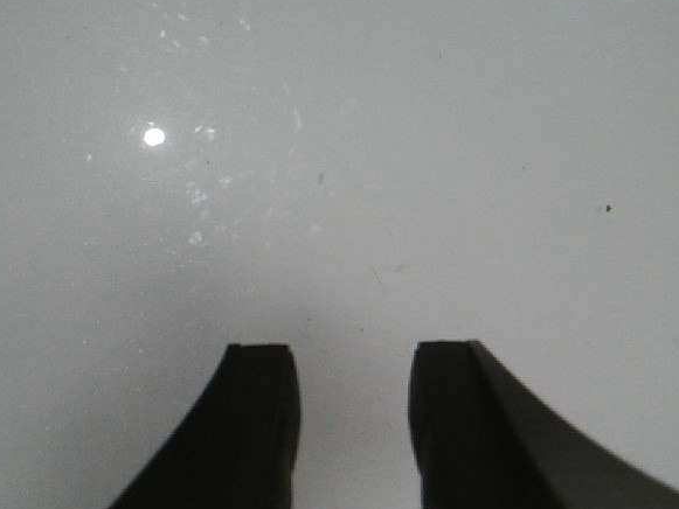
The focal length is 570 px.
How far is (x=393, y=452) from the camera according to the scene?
254 millimetres

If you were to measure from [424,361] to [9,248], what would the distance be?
0.785ft

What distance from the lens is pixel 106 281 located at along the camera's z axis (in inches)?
10.65

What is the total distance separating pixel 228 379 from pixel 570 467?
0.05m

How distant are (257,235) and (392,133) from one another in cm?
9.2

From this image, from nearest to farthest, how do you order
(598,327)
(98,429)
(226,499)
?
(226,499)
(98,429)
(598,327)

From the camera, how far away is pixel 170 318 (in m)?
0.27

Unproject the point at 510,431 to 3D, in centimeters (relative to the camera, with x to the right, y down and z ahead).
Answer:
(2.4, 2.5, 8.3)

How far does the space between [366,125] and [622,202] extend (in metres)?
0.14

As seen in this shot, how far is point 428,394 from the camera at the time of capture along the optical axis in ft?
0.32

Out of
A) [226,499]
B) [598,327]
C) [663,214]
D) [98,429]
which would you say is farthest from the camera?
[663,214]

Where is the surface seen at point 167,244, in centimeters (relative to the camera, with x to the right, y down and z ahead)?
(-8.3, -0.5, 27.9)

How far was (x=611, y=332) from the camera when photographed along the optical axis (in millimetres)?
279

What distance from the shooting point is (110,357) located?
0.850 feet

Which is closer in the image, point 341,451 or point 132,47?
point 341,451

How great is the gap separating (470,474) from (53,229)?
0.26m

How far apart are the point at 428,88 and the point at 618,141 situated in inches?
4.27

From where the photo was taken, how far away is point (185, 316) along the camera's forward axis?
0.27 m

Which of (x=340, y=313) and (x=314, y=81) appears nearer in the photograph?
(x=340, y=313)

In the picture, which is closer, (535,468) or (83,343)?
(535,468)

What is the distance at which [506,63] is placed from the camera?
1.085 feet

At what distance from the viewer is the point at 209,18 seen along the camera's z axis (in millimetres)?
328

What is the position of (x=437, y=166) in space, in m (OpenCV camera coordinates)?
(0.052, -0.047, 0.304)
